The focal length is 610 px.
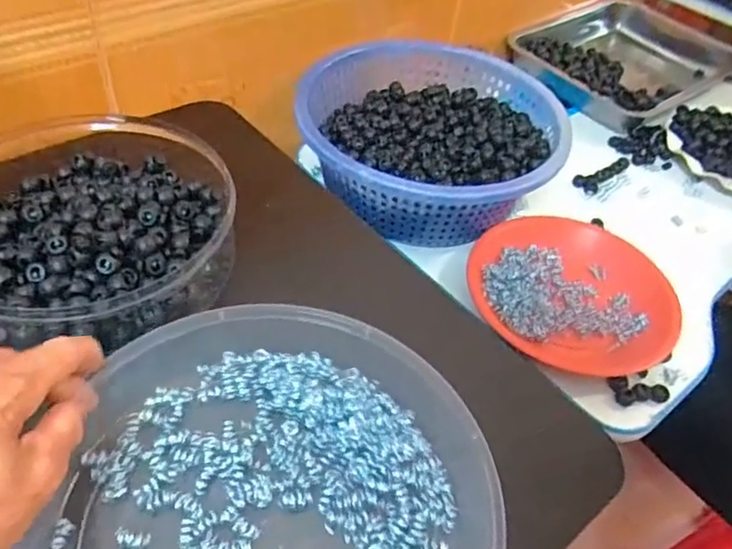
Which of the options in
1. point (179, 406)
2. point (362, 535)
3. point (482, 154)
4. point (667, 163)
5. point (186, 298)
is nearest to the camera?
point (362, 535)

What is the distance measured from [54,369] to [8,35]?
0.315 meters

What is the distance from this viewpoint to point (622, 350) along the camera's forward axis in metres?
0.551

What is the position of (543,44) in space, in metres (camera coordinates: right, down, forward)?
(0.264, -0.342, 0.902)

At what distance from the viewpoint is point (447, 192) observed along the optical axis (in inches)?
21.38

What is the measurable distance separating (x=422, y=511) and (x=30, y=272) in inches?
11.19

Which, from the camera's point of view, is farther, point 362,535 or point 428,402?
point 428,402

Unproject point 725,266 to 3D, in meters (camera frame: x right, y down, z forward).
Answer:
(0.394, -0.009, 0.664)

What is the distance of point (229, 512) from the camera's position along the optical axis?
0.315 meters

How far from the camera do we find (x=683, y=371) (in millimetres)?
537

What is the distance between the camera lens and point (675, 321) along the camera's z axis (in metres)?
0.560

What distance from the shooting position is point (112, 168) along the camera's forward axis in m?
0.479

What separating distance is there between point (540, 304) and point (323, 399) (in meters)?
0.285

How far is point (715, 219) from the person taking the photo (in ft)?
2.319

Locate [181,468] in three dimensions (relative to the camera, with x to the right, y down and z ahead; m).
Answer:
(-0.100, 0.105, 0.328)

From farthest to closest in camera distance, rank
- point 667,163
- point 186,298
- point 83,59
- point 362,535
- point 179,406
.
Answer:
point 667,163 > point 83,59 > point 186,298 > point 179,406 > point 362,535

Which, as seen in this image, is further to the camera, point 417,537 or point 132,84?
point 132,84

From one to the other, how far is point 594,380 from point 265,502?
1.081ft

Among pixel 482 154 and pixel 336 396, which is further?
pixel 482 154

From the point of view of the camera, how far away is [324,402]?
35.9cm

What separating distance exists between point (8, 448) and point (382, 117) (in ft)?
1.606

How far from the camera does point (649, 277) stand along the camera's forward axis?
0.592 m

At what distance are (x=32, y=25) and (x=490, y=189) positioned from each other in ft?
1.317
